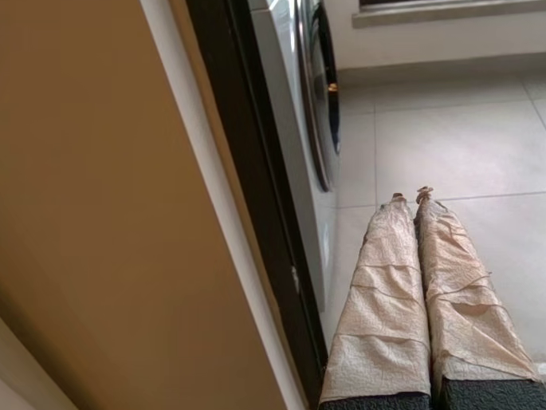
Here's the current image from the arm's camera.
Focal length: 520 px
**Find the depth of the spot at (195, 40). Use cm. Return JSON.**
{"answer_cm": 47}

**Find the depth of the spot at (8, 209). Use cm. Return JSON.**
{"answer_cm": 50}

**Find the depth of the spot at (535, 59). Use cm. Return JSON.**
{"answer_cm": 173}

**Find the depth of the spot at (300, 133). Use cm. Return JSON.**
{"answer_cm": 85}

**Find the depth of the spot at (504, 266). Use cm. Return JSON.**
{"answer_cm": 112}

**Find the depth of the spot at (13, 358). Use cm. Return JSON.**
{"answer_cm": 54}

